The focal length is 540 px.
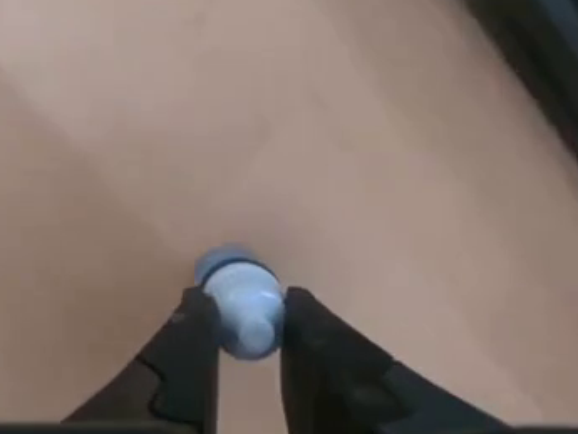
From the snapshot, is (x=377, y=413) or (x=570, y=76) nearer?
(x=377, y=413)

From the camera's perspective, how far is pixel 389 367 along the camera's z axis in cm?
7.5

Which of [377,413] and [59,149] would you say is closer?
[377,413]

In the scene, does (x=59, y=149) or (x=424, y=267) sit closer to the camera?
(x=59, y=149)

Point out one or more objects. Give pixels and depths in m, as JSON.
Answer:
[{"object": "tiny pale blue-white round-capped bottle", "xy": [238, 300], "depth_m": 0.101}]

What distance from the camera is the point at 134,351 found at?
0.126 metres

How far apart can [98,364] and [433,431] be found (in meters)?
0.089

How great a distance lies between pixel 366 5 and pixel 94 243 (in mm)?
87

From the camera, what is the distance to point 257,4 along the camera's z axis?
0.131 metres

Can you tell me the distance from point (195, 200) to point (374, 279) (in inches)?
1.98

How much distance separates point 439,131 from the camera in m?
0.147

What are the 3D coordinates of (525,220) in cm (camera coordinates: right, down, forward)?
(6.1, 0.1, 15.6)

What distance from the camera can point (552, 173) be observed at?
0.158 metres

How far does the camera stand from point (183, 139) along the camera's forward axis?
0.418 ft

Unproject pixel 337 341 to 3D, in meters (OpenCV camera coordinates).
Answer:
(0.007, 0.019, 0.083)

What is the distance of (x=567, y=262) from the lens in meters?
0.161

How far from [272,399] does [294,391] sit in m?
0.050

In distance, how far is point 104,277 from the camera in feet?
0.404
